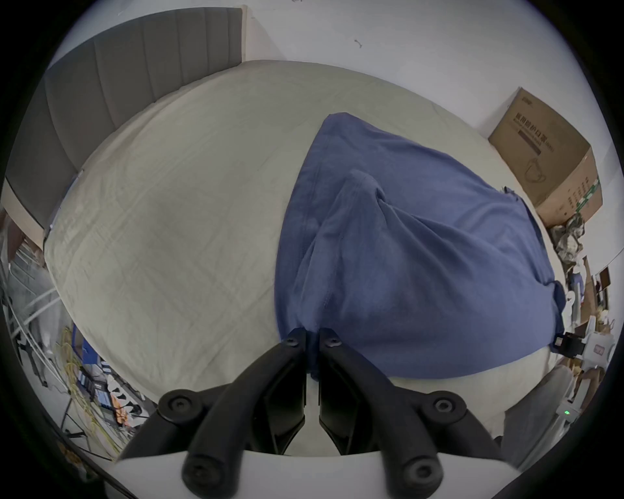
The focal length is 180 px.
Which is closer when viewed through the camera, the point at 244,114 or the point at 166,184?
the point at 166,184

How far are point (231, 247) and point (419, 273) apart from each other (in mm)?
159

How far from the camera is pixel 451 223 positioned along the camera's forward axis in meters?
0.18

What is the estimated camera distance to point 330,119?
240mm

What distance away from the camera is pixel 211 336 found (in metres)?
0.10

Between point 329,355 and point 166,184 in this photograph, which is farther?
point 166,184

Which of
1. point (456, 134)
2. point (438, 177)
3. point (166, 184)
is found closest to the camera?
point (166, 184)

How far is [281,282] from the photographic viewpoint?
0.13 metres

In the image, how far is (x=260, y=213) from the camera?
14.9cm

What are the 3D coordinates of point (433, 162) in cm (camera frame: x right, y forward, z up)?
(19.3, 23.1, 14.0)

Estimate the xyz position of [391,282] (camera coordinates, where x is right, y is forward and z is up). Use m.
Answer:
(0.064, 0.138, -0.026)

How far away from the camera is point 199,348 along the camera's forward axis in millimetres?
98

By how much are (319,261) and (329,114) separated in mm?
268

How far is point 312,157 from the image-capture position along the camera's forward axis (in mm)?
191

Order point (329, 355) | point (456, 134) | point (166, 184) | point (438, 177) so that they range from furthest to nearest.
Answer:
point (456, 134)
point (438, 177)
point (166, 184)
point (329, 355)

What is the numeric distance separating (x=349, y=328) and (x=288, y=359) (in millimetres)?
65

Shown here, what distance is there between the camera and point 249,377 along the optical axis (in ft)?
0.20

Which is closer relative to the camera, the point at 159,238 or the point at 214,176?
the point at 159,238

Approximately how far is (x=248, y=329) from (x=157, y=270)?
0.301 ft

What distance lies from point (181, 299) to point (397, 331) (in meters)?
0.17

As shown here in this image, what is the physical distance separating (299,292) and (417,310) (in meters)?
0.10

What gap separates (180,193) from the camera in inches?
5.87

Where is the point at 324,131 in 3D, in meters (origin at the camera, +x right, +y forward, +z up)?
(0.016, 0.222, 0.166)
